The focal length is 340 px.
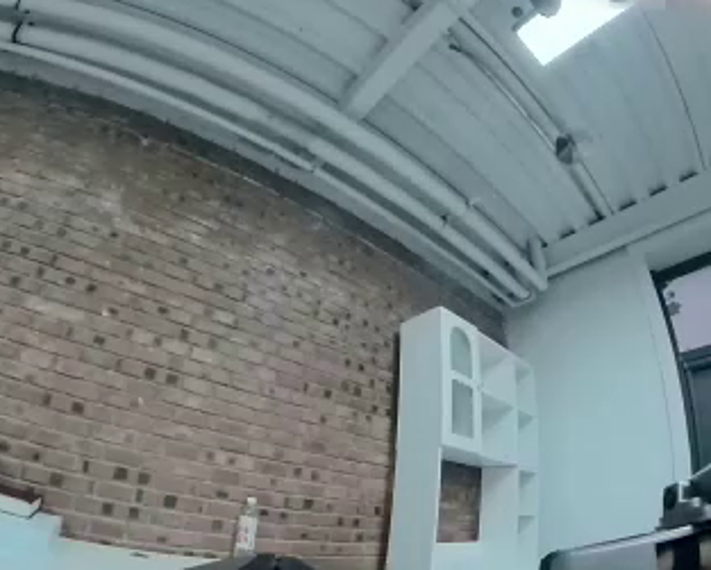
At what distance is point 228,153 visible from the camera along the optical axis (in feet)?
5.63

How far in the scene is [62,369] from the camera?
82.3cm

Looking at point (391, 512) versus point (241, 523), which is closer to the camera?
point (241, 523)

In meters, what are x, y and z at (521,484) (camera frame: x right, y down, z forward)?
(0.988, 1.058, 1.674)

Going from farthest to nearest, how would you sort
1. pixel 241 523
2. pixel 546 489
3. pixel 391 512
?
1. pixel 546 489
2. pixel 391 512
3. pixel 241 523

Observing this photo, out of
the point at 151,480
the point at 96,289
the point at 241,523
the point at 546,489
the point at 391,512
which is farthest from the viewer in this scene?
the point at 546,489

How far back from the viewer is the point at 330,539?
1.14 m

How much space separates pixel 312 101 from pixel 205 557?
1.90 metres

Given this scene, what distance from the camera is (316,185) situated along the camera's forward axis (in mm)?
1997

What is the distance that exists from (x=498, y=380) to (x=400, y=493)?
899mm

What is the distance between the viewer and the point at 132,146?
4.509 feet

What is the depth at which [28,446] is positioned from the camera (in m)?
0.65

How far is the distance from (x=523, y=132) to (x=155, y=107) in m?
2.03

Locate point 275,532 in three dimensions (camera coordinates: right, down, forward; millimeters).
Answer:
(-268, 904, 1015)

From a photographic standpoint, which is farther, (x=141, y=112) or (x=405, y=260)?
(x=405, y=260)

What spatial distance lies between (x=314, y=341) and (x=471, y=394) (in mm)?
791

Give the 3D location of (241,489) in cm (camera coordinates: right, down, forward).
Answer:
(-39.1, 71.9, 101.8)

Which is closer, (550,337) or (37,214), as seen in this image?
(37,214)

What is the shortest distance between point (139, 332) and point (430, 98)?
1885 millimetres

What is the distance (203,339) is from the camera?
46.83 inches

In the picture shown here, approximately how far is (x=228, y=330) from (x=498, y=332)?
2235 mm

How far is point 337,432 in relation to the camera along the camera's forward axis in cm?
138.6

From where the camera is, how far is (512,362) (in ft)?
6.66
